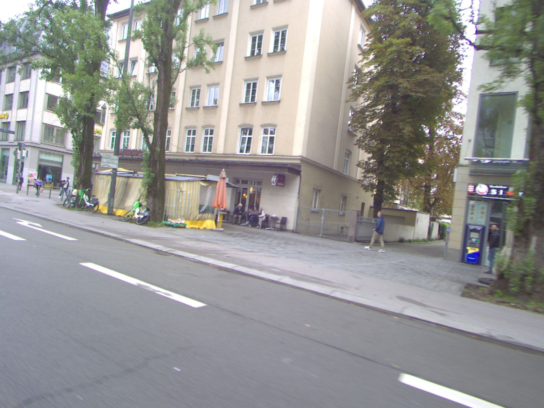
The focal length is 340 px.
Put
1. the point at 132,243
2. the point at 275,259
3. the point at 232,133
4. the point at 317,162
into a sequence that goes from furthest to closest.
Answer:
the point at 232,133 → the point at 317,162 → the point at 132,243 → the point at 275,259

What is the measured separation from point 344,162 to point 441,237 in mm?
23547

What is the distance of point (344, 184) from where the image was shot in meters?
25.0

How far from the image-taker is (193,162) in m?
22.2

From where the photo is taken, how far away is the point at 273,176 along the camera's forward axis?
20212 millimetres

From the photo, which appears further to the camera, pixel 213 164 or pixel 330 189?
pixel 330 189

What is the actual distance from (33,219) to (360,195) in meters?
22.4

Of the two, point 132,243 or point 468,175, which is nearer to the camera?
point 132,243

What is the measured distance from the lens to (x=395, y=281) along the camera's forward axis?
337 inches

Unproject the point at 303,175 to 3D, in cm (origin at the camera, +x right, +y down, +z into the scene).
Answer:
(182, -157, 1964)

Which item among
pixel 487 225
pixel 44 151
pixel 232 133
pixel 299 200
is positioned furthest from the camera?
pixel 44 151

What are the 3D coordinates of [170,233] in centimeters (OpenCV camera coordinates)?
(-383, 107, 1277)

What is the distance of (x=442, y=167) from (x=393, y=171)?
22242mm

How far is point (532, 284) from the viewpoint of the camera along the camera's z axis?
754cm

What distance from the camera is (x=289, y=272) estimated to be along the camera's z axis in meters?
8.26

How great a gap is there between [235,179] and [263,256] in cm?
1263

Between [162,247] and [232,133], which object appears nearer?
[162,247]

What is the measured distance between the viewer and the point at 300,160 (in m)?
19.4

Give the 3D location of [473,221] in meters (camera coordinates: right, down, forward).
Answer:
(8.84, 0.73, 14.36)

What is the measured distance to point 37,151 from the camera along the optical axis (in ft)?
131

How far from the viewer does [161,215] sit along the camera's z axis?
610 inches

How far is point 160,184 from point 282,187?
713cm

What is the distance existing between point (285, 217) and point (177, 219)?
21.7ft
